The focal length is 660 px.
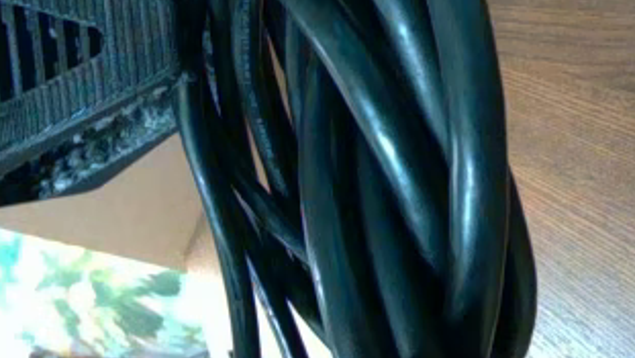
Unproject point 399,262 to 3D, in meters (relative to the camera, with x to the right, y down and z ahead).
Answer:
(0.010, 0.010, 0.078)

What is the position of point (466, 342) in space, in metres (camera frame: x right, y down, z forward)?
(0.017, 0.018, 0.074)

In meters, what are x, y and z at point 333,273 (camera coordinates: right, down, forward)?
(0.002, 0.011, 0.081)

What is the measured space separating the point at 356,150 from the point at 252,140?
0.183ft

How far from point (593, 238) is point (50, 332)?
8.622ft

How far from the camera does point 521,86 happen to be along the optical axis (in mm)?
367

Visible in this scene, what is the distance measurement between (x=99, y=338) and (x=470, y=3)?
2.795 meters

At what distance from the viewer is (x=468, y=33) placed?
7.3cm

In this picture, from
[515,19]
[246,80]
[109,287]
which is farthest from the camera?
[109,287]

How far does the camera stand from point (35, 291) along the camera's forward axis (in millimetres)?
2604

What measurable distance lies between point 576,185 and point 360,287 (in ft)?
0.837

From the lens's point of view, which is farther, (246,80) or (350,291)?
(246,80)

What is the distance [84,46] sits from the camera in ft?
0.439

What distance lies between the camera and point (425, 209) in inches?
2.97

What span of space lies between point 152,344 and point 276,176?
9.024 ft

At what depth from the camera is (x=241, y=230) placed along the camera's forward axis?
139 millimetres

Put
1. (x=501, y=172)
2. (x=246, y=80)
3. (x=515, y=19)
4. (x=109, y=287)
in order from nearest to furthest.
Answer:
(x=501, y=172) → (x=246, y=80) → (x=515, y=19) → (x=109, y=287)

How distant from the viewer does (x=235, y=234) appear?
139 millimetres

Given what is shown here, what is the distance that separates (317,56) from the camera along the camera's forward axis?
0.293ft

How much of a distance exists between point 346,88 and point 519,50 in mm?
327

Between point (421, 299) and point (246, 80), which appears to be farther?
point (246, 80)

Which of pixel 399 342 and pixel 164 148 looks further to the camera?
pixel 164 148

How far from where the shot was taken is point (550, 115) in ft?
1.106
